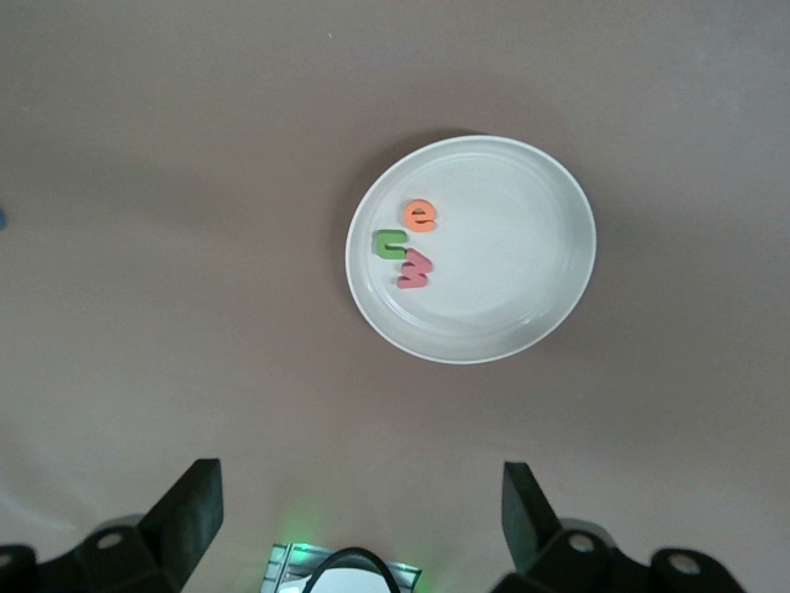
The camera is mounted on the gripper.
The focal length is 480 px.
The beige plate @ (543, 309) — depth, in centimetres? Answer in JSON.
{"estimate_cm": 41.4}

10 cm of clearance, enough for the beige plate @ (543, 309)? Answer in JSON.
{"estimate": false}

